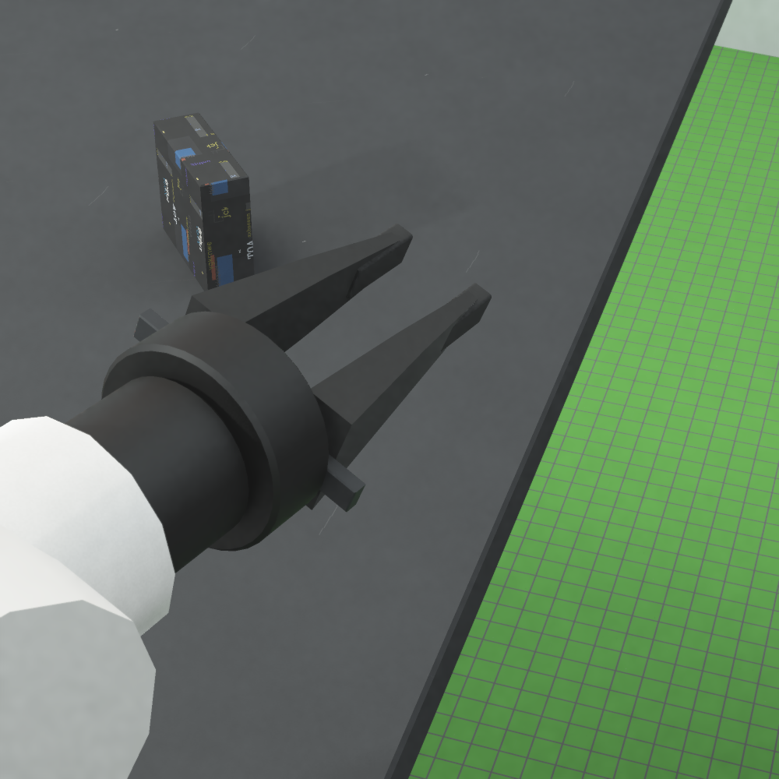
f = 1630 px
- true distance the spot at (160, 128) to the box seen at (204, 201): 74 millimeters
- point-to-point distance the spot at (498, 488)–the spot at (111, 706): 399 millimeters
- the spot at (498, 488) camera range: 787 millimeters
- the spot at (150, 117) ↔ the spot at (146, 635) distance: 499 millimeters
